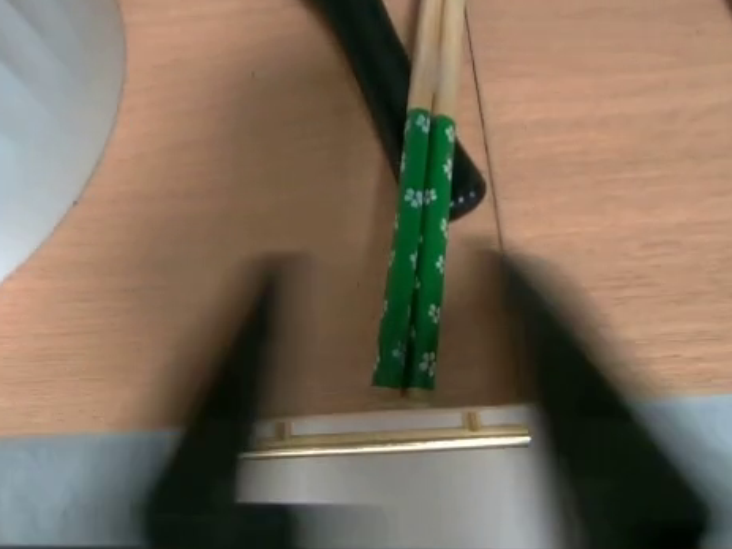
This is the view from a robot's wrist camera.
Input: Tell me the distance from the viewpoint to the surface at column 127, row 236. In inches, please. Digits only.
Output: 6.6
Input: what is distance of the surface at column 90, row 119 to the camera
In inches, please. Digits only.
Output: 7.0
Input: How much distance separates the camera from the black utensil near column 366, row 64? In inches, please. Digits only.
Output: 6.4
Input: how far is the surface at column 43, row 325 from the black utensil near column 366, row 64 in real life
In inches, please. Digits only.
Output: 5.2
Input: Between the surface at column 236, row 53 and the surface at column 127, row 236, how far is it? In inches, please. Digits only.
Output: 2.9
